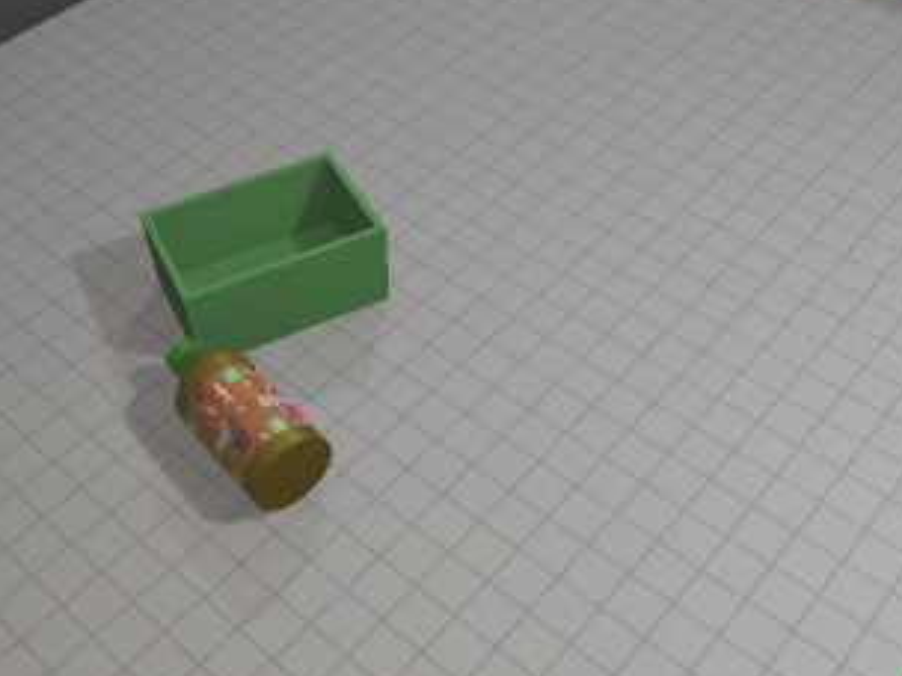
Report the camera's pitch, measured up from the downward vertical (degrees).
about 42°
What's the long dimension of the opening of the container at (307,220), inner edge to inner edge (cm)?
about 15.9 cm
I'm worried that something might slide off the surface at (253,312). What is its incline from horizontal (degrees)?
about 90°
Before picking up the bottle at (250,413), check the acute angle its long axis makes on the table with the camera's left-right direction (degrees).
about 49°
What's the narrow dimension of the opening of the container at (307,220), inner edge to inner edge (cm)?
about 9.9 cm
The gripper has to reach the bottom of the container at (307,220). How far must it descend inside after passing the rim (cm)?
about 7.3 cm
